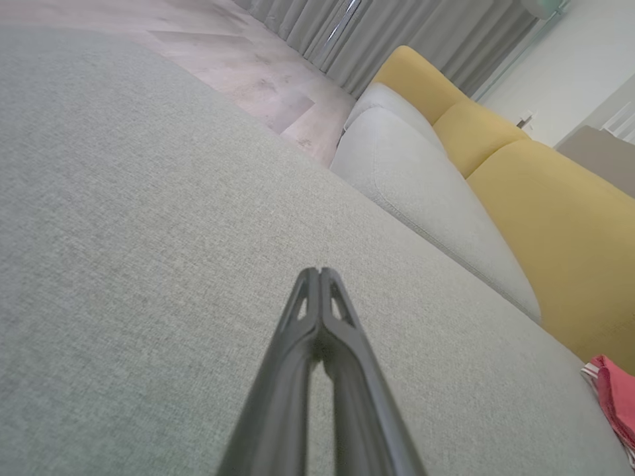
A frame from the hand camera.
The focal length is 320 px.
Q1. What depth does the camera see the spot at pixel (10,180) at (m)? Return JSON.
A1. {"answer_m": 0.16}

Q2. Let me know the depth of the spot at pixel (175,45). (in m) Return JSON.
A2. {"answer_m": 1.46}

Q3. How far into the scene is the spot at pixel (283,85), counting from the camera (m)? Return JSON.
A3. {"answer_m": 2.09}

